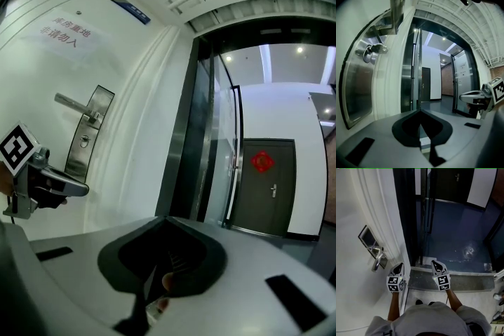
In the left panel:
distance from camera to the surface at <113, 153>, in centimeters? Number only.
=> 31
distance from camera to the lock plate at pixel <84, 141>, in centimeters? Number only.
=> 27
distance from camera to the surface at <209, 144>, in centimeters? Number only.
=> 44
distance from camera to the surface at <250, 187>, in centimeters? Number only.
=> 227
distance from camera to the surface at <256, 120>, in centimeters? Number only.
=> 241
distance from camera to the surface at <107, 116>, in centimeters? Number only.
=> 31
